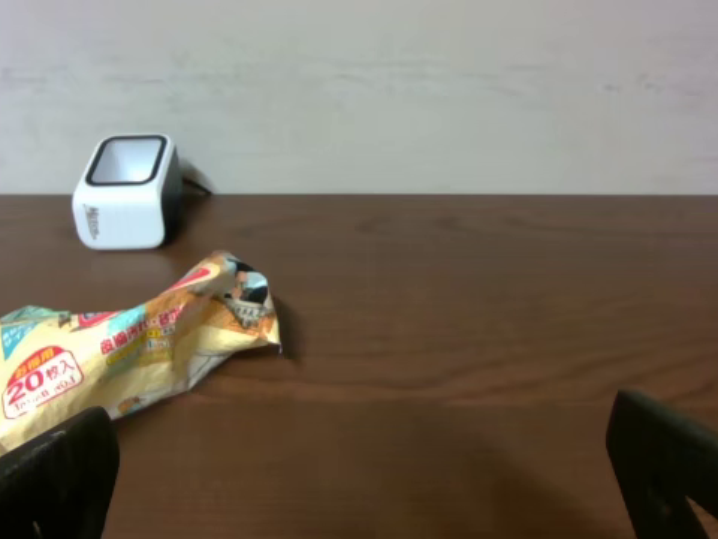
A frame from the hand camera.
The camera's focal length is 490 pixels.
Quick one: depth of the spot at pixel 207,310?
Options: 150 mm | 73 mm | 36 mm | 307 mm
307 mm

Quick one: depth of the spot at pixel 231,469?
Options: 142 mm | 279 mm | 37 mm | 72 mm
279 mm

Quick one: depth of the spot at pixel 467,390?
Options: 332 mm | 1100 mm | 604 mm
332 mm

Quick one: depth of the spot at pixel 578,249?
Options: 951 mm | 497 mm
497 mm

